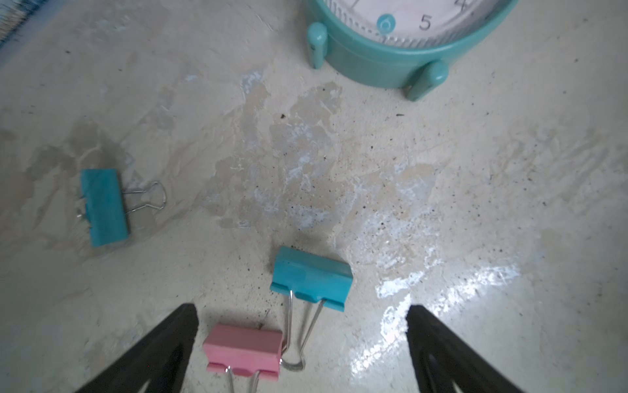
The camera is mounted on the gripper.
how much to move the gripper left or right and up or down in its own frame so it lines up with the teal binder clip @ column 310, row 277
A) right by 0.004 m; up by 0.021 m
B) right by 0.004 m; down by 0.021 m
B
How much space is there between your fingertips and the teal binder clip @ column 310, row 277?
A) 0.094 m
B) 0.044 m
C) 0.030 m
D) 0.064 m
B
